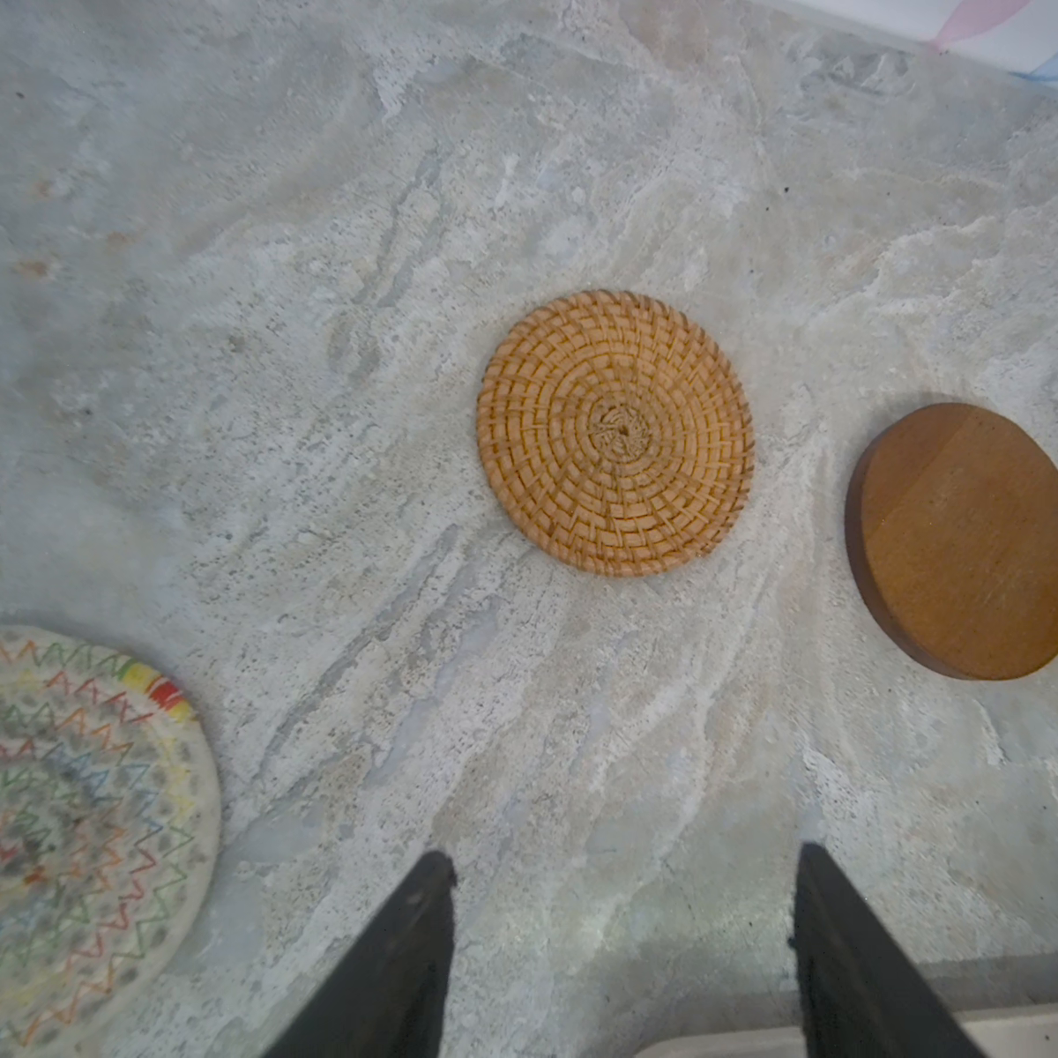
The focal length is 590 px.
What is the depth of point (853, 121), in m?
0.29
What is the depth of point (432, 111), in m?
0.24
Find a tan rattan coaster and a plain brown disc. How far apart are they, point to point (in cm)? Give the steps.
Tan rattan coaster: pixel (613, 416), depth ≈ 22.5 cm
Plain brown disc: pixel (965, 548), depth ≈ 24.1 cm
Gap across the image ≈ 15.1 cm
Depth gap = 24.1 − 22.5 = 1.6 cm
Straight-line distance = √(gap across the image² + depth gap²) = √(15.1² + 1.6²) = 15.2 cm
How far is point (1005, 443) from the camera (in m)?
0.26
